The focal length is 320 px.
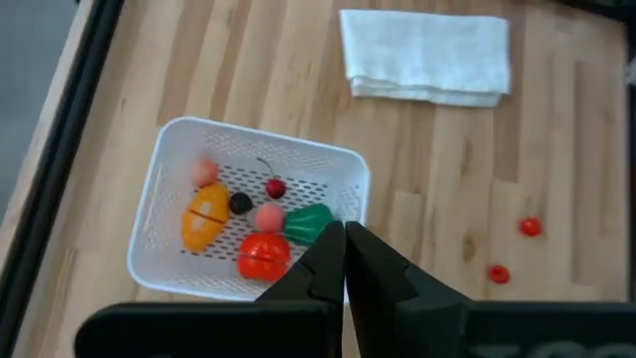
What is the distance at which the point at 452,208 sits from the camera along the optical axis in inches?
16.23

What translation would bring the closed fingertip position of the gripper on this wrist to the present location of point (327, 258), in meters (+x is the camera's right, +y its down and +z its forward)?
(-0.008, -0.001, -0.033)

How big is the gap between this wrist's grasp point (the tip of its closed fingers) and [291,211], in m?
0.244

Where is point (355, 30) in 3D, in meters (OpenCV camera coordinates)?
(0.045, -0.194, 0.412)

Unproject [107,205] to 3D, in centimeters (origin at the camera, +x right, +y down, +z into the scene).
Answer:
(-22.7, 2.5, 34.1)

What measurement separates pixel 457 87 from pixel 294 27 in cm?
22.7

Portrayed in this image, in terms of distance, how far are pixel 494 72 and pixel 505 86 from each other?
0.024 metres

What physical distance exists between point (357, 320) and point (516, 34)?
1.780 feet

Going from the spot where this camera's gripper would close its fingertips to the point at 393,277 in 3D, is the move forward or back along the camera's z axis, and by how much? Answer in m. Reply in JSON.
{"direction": "back", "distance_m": 0.043}

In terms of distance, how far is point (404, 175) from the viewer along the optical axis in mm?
407

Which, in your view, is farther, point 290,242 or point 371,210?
point 371,210

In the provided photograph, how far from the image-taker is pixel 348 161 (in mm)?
323

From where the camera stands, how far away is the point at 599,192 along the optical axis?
1.496 feet

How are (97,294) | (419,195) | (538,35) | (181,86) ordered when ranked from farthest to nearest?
(538,35), (419,195), (181,86), (97,294)

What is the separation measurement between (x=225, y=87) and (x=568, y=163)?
48.1cm

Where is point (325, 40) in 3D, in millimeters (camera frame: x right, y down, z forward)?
(7, -183, 414)

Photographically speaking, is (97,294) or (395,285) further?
(97,294)

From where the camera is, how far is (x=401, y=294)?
0.060m

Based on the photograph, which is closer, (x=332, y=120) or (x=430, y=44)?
(x=332, y=120)

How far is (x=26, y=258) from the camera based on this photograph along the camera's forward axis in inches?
12.35

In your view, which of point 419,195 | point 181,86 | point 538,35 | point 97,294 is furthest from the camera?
point 538,35

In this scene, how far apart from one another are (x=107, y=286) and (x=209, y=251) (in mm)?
106

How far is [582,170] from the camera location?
45.7 cm

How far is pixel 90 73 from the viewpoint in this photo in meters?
0.347

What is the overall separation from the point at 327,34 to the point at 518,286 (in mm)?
410

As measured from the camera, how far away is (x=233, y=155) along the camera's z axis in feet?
1.199

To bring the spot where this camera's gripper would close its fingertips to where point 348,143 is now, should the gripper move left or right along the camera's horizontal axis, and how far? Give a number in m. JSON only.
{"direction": "right", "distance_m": 0.025}
